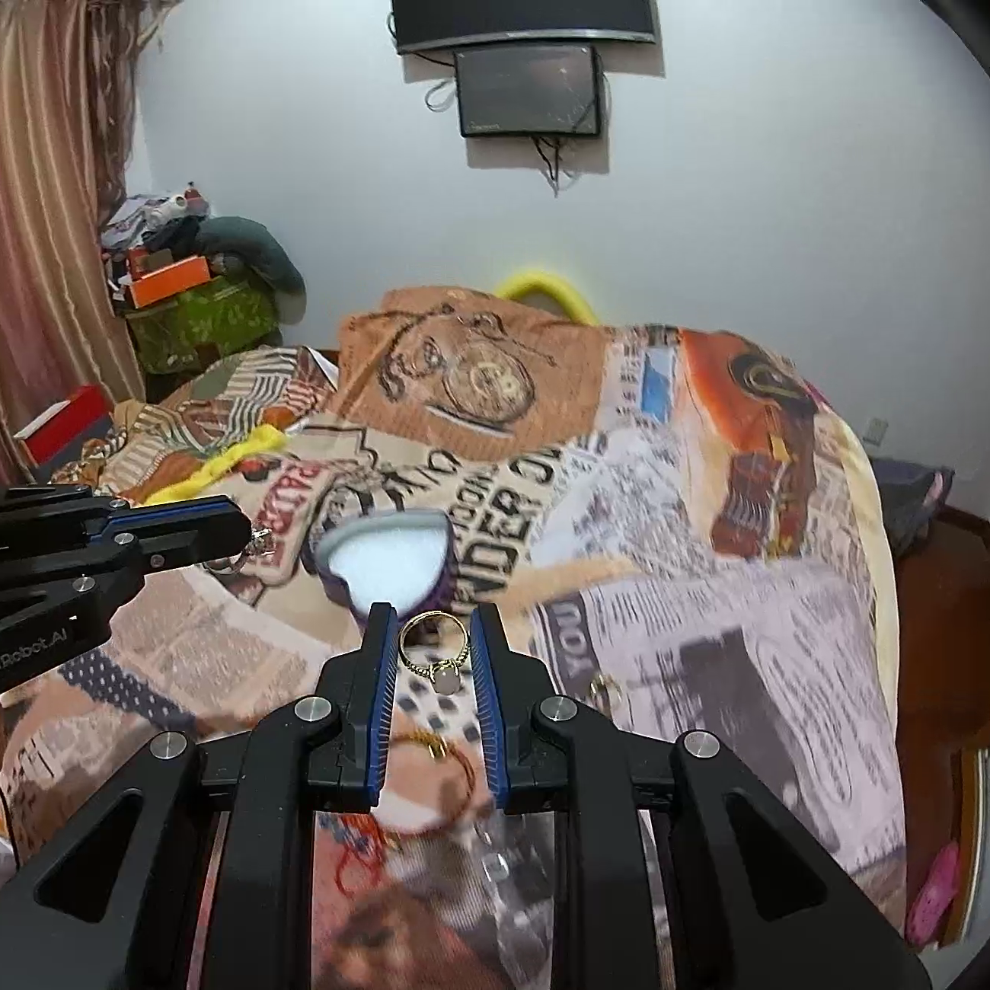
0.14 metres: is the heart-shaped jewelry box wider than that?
No.
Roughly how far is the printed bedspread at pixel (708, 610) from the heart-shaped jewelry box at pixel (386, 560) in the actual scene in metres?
About 0.224 metres.
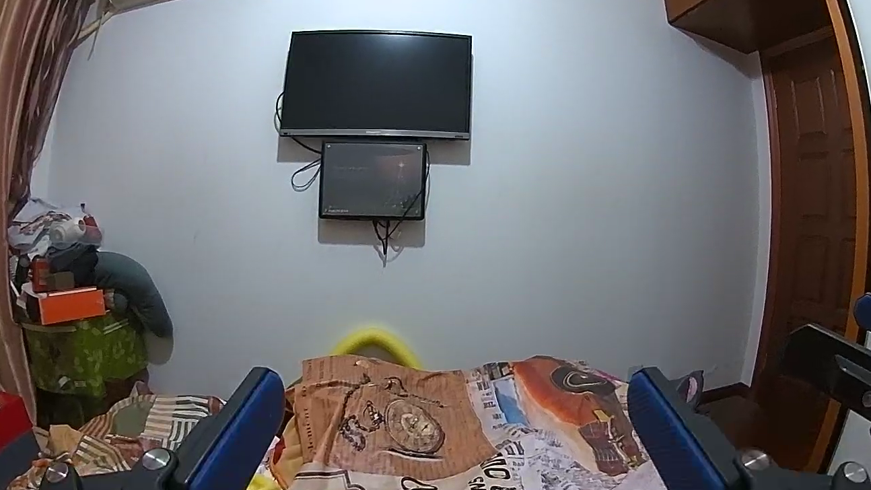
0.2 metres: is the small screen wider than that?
Yes.
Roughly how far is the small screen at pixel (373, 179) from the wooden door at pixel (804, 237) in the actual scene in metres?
About 2.074 metres.
